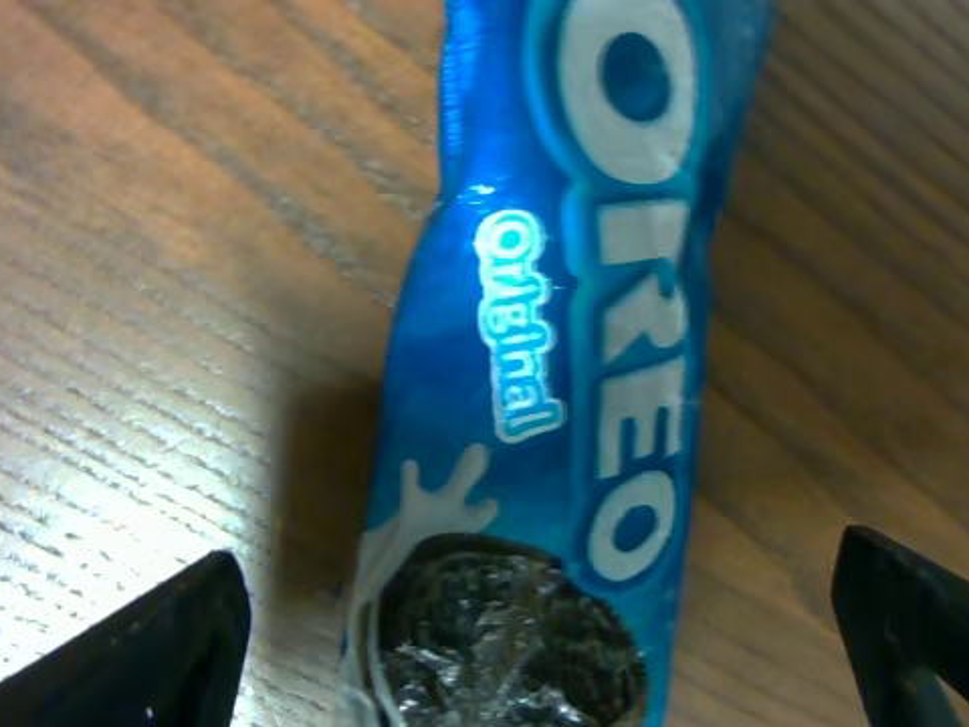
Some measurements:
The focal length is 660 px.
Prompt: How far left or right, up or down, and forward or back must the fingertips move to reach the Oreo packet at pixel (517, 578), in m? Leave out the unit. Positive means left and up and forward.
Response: 0.001, 0.003, 0.002

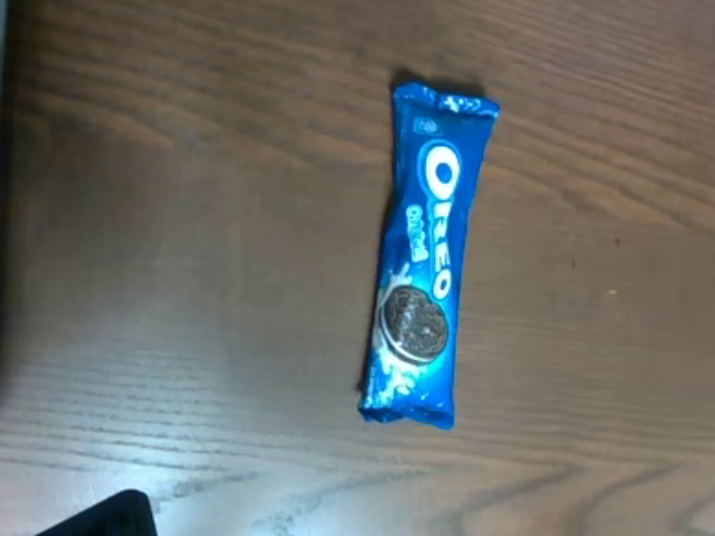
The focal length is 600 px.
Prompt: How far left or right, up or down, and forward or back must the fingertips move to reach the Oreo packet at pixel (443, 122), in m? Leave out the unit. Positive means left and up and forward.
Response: -0.005, 0.022, 0.286

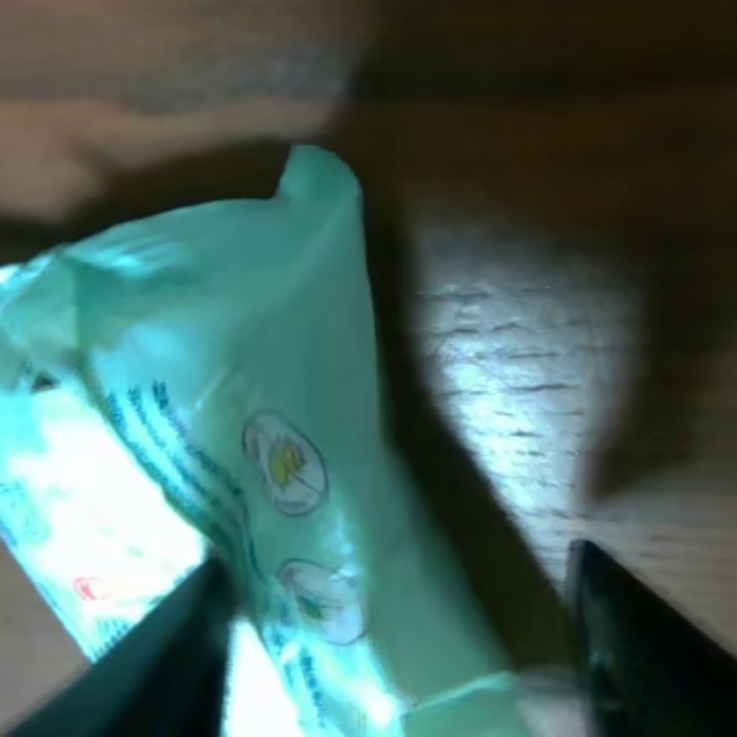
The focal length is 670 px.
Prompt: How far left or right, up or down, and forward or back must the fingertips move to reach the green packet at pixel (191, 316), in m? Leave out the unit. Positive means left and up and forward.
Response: 0.021, 0.046, -0.003

